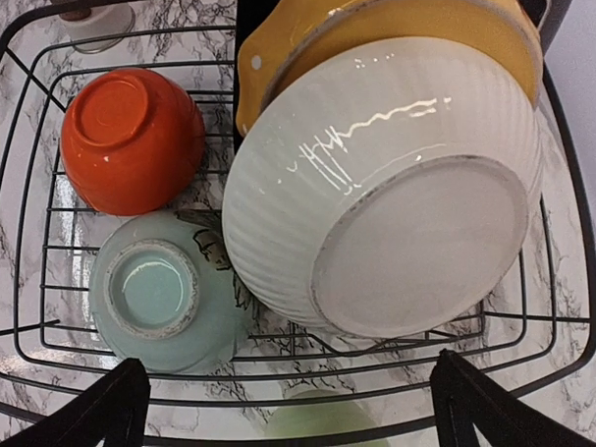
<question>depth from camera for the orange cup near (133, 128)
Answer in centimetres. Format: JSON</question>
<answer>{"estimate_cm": 18.9}</answer>
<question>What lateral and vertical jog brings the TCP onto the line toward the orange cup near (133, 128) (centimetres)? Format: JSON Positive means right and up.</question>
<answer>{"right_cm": -9.6, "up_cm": 4.8}</answer>
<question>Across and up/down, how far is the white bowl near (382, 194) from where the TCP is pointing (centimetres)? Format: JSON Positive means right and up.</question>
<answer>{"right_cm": 3.5, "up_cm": 3.6}</answer>
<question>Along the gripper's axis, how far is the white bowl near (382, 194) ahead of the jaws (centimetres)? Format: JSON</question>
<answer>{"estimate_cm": 5.6}</answer>
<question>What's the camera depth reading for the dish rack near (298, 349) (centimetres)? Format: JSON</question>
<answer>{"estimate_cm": 23.8}</answer>
